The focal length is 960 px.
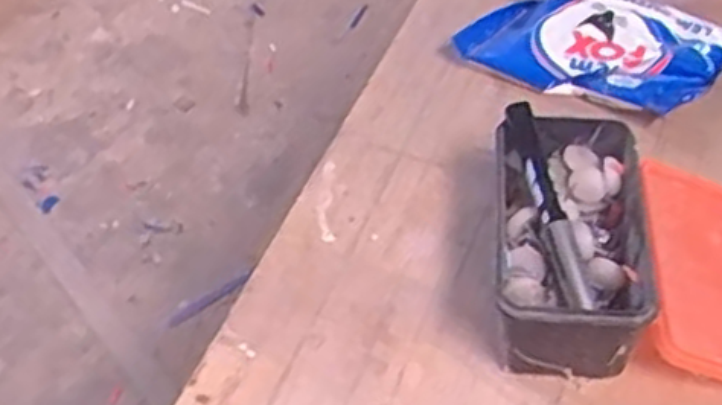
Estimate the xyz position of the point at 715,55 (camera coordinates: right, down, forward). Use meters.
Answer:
(0.248, -0.103, 0.654)

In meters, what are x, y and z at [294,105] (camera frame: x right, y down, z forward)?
(-0.123, -0.181, 1.798)

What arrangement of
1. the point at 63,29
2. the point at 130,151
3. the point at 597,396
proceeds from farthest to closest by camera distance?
the point at 63,29, the point at 130,151, the point at 597,396

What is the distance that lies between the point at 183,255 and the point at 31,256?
247 millimetres

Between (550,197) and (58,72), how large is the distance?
1.627 m

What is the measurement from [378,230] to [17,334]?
3.571 feet

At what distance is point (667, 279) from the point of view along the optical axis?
508mm

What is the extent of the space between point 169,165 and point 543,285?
1.283m

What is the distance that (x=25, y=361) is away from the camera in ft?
4.764

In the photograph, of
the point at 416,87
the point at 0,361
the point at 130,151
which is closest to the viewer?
the point at 416,87

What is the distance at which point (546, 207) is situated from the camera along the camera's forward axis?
50.2 centimetres

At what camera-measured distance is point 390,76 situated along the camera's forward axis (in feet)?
2.180

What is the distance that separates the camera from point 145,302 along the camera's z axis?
5.068 ft

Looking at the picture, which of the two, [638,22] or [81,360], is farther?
[81,360]

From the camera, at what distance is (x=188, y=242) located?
1.612 metres

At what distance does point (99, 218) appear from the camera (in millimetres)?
1643

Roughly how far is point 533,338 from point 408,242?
0.405 feet

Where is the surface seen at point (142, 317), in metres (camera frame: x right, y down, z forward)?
(-0.337, 0.178, 1.515)

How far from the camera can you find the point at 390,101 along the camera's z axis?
649mm

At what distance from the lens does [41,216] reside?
1672mm

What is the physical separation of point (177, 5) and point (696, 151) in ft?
5.236

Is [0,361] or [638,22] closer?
[638,22]
